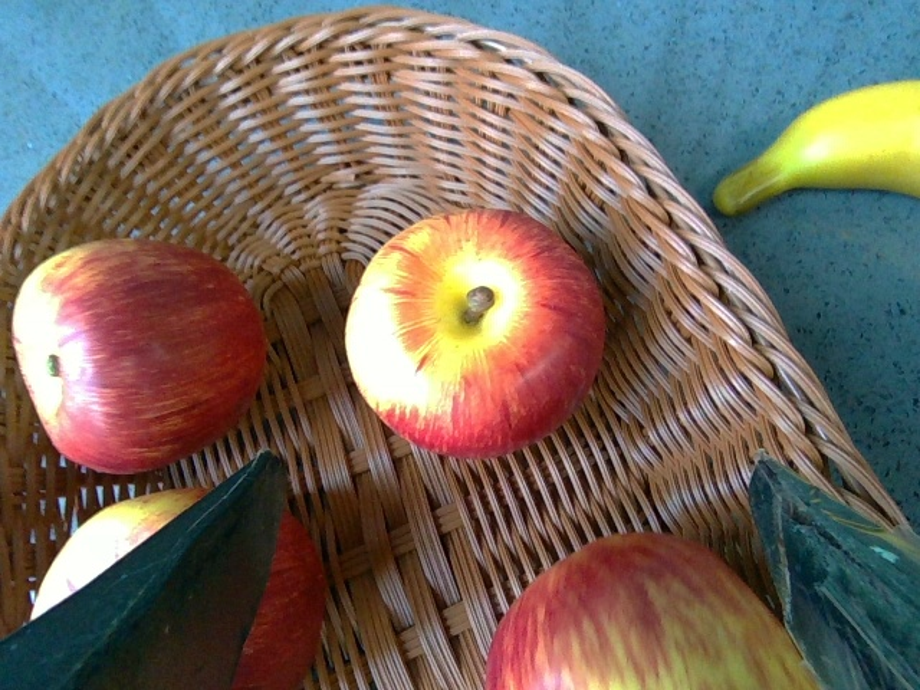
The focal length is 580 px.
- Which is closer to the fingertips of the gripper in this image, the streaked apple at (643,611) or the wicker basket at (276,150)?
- The streaked apple
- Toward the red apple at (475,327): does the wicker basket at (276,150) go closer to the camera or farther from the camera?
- Closer
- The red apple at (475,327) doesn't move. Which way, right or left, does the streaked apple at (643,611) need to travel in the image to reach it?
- Left
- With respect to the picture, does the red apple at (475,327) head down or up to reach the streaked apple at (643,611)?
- Down
